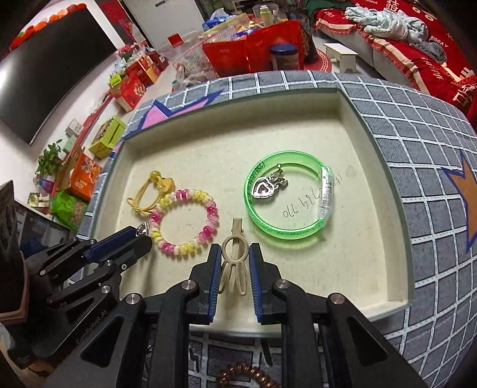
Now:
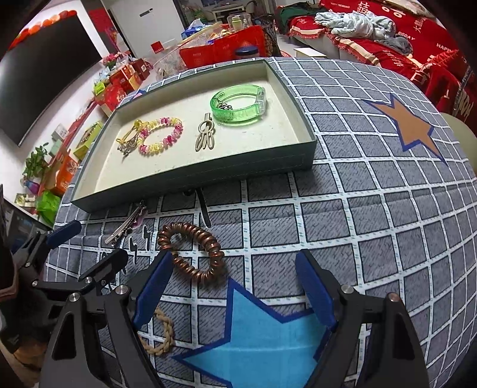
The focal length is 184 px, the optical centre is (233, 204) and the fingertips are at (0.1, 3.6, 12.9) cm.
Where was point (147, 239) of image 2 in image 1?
[195, 362]
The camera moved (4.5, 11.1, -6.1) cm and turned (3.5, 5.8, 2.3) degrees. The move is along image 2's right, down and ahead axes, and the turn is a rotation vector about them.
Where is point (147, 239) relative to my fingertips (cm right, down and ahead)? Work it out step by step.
Same point in image 1: (195, 362)
Lens distortion: too large to triangulate
Depth by eye ≈ 16.1 cm
Right of the camera ≈ -8.3 cm
Down from the camera ≈ 3.4 cm
Offset = (right, down, depth) − fingertips = (-8.3, 3.4, 16.1) − (0.1, 3.6, 12.9) = (-8.4, -0.2, 3.2) cm
Between the fingers? no
